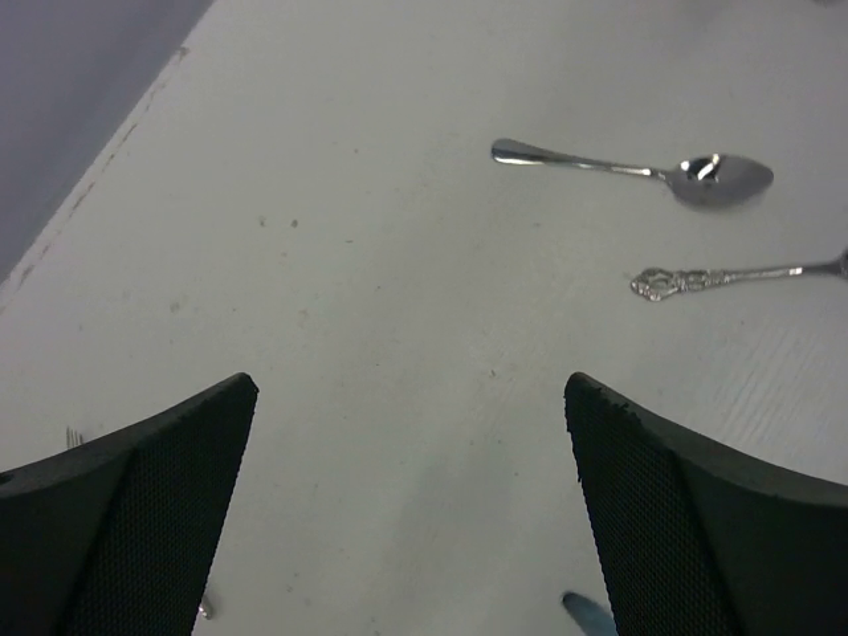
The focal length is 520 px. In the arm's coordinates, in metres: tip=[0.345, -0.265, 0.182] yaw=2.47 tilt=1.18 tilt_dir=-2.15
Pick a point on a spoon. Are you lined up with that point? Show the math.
Spoon: at (717, 179)
Where the gripper would land, going straight down: (482, 453)
Offset right in the image ≈ 0.150 m
Offset up in the image ≈ 0.155 m
Image right, in the arm's axes = (cos(yaw), sin(yaw)) = (cos(2.47), sin(2.47)) = (-0.783, 0.622)
Image up, in the arm's axes = (-sin(yaw), cos(yaw)) = (-0.622, -0.783)
Move = offset right × image right + offset up × image up = 0.150 × (-0.783, 0.622) + 0.155 × (-0.622, -0.783) = (-0.214, -0.028) m
Target = tip + move = (0.345, -0.265) + (-0.214, -0.028) = (0.131, -0.293) m
Distance to move = √((-0.214)² + (-0.028)²) = 0.216 m
Lined up (within 0.02 m)? 0.216 ≥ 0.02, so no
